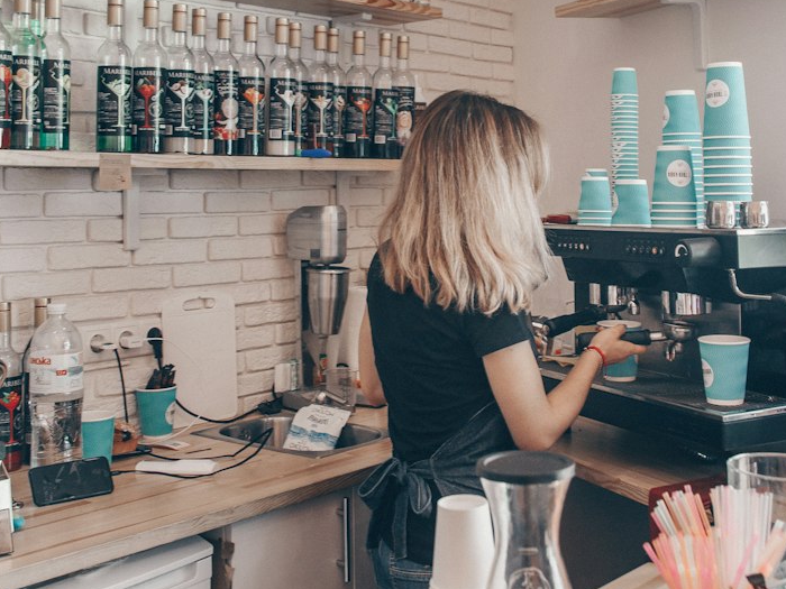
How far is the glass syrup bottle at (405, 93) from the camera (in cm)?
308.6
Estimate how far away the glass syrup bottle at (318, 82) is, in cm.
288.7
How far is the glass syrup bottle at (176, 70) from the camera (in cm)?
245.7
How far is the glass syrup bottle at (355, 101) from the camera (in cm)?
297.7
